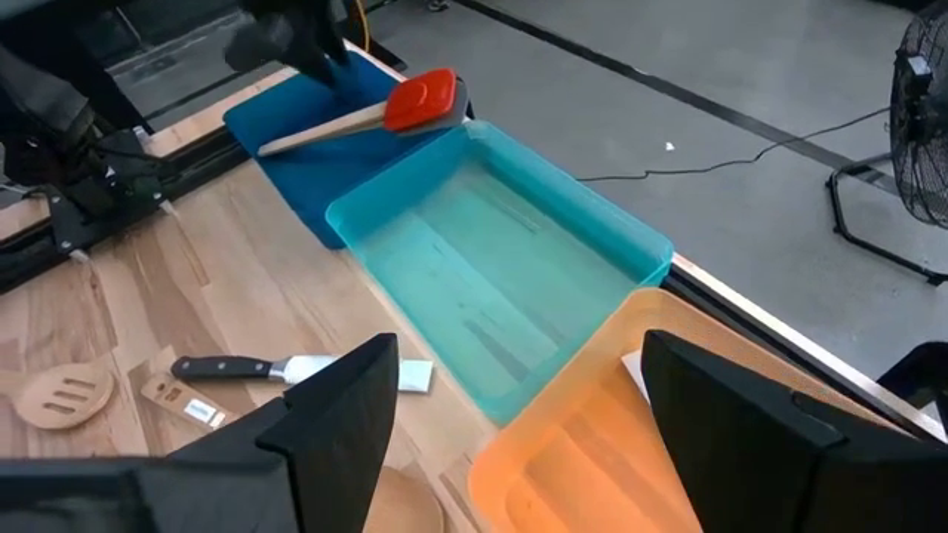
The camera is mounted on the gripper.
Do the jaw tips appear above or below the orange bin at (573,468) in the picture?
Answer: Above
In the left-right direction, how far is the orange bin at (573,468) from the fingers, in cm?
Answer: 5.2cm to the right
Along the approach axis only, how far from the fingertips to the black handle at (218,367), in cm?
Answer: 26.2cm
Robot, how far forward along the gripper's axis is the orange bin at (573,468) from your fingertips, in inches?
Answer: 6.6in
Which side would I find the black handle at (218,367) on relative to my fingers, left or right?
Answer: Left
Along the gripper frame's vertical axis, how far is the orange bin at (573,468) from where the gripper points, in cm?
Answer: 19.1cm down
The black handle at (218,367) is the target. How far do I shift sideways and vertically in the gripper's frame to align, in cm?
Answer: 24.2cm to the left / 17.1cm down
